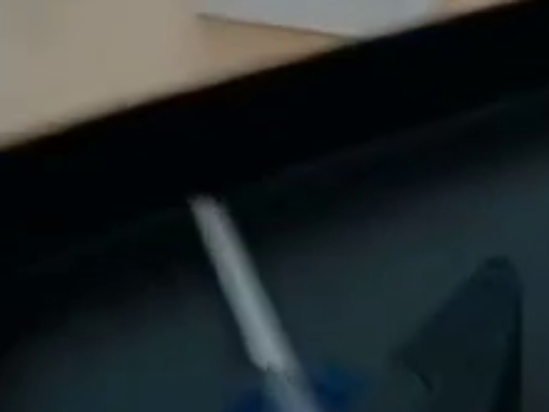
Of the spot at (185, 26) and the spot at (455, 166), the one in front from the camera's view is the spot at (455, 166).
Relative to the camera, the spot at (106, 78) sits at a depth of 109.2 centimeters.
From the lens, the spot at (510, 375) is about 7.5 centimeters away.
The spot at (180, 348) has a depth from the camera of 21.9 centimeters.
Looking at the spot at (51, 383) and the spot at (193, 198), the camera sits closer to the spot at (51, 383).
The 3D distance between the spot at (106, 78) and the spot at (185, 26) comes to 15.1 centimeters.
